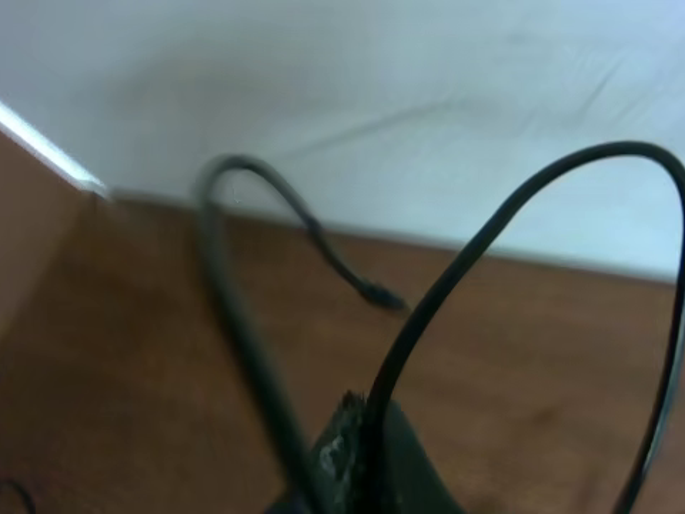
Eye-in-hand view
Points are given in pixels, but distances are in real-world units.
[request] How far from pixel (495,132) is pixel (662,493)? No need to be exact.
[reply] roughly 20 centimetres
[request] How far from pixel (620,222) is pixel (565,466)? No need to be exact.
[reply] roughly 14 centimetres
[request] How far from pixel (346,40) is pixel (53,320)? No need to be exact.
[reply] roughly 35 centimetres
